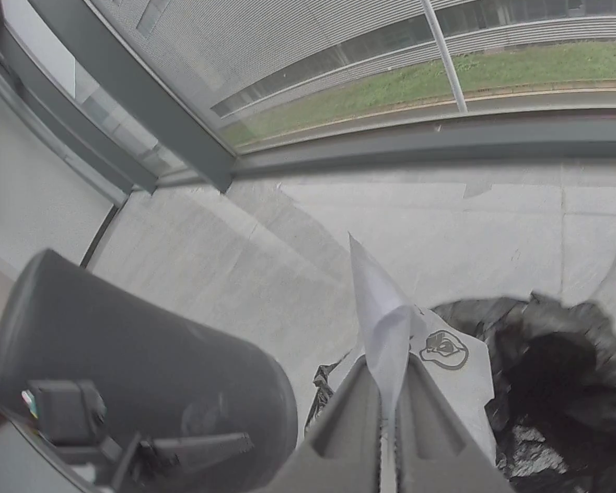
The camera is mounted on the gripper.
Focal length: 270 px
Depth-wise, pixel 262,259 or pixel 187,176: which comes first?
Pixel 262,259
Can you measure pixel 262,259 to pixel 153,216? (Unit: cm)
145 centimeters
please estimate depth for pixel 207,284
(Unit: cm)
88 centimeters
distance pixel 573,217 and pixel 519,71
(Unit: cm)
28 centimeters
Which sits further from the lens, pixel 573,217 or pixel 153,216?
Pixel 153,216
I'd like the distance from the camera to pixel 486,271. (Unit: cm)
36 centimeters
